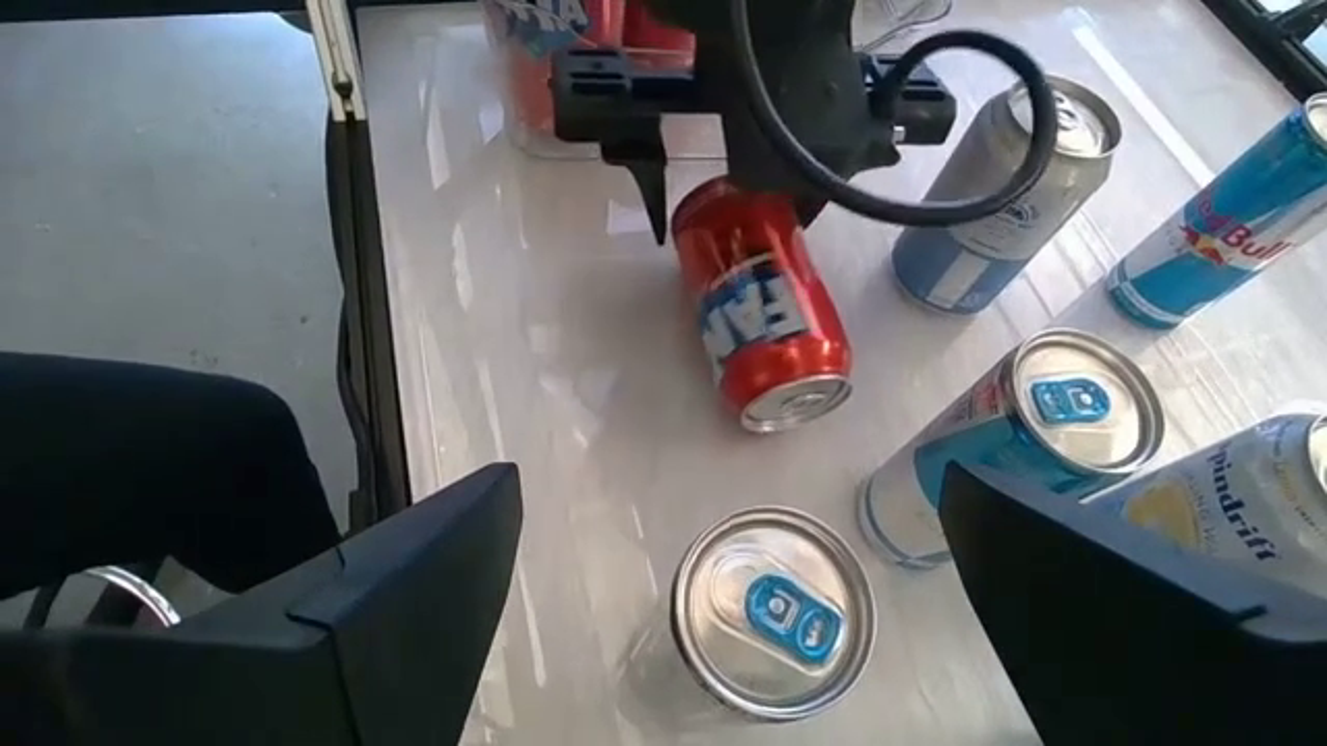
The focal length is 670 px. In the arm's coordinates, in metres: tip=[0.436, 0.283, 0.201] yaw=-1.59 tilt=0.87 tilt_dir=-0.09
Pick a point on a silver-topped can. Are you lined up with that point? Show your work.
Silver-topped can: pixel (774, 608)
Where the gripper would land if it went straight down: (691, 579)
Error right in the image: about 0.021 m
Error up in the image: about -0.007 m
Image right, in the arm's axes = (cos(yaw), sin(yaw)) = (cos(-1.59), sin(-1.59)) = (-0.019, -1.000)
Image up, in the arm's axes = (-sin(yaw), cos(yaw)) = (1.000, -0.019)
Move = error right * image right + error up * image up = 0.021 * (-0.019, -1.000) + (-0.007) * (1.000, -0.019) = (-0.007, -0.021) m
Goal = tip + move = (0.436, 0.283) + (-0.007, -0.021) = (0.429, 0.262) m
Length of the move = sqrt((-0.007)^2 + (-0.021)^2) = 0.022 m
Lined up (within 0.02 m)? 0.022 >= 0.02, so no
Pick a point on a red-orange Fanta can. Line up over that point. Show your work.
Red-orange Fanta can: pixel (761, 328)
Where the gripper would land if it went straight down: (691, 579)
Error right in the image: about 0.039 m
Error up in the image: about 0.118 m
Image right, in the arm's axes = (cos(yaw), sin(yaw)) = (cos(-1.59), sin(-1.59)) = (-0.019, -1.000)
Image up, in the arm's axes = (-sin(yaw), cos(yaw)) = (1.000, -0.019)
Move = error right * image right + error up * image up = 0.039 * (-0.019, -1.000) + 0.118 * (1.000, -0.019) = (0.117, -0.041) m
Goal = tip + move = (0.436, 0.283) + (0.117, -0.041) = (0.553, 0.242) m
Length of the move = sqrt(0.117^2 + (-0.041)^2) = 0.124 m
Already lined up (within 0.02 m)? 0.124 >= 0.02, so no
